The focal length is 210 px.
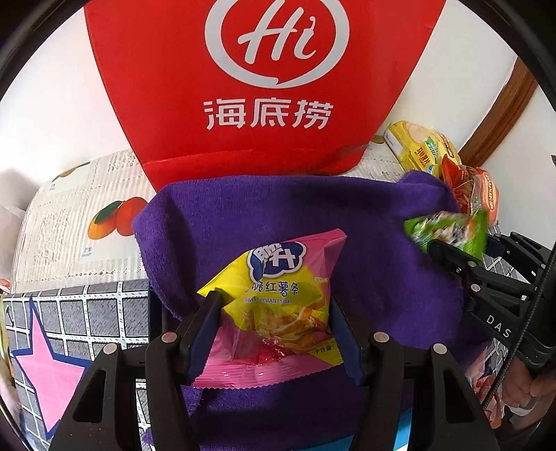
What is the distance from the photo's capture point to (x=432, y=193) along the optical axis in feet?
0.665

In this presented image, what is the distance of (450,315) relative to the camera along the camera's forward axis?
16.5cm

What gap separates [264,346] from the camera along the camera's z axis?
10.8 centimetres

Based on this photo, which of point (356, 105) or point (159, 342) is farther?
point (356, 105)

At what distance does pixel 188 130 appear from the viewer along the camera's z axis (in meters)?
0.136

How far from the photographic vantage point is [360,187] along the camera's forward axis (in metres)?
0.188

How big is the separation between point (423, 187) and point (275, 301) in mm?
228

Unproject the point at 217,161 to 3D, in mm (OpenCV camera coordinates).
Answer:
(-50, -70, 172)

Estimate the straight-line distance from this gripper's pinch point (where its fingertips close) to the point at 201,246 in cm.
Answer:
7.8

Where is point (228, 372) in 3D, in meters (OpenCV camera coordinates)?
(-0.030, 0.085, 0.115)

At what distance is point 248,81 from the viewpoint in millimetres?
107

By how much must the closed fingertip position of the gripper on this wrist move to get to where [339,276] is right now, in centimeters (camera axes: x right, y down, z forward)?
(5.6, -0.5, 4.3)

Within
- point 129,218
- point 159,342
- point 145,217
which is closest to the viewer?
point 159,342

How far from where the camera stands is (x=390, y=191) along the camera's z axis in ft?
0.637

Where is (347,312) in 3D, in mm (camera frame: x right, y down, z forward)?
(33, 32, 88)

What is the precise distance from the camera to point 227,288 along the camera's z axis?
0.343 ft

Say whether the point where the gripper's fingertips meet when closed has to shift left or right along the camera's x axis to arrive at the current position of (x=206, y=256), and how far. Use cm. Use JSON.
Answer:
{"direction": "left", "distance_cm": 5.5}

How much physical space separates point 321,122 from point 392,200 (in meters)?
0.113

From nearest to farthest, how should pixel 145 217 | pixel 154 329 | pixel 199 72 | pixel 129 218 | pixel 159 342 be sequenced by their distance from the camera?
pixel 159 342, pixel 199 72, pixel 154 329, pixel 145 217, pixel 129 218

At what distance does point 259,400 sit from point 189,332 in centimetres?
9.8

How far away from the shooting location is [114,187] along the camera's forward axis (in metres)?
0.199

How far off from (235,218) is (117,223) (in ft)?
0.436

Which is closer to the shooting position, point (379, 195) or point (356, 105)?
point (356, 105)

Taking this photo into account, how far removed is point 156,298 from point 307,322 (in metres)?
0.102

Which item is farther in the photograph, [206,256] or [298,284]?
[206,256]

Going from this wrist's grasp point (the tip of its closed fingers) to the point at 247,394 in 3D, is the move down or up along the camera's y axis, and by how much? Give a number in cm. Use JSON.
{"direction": "down", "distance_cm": 7.8}

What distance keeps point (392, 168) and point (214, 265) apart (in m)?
0.275
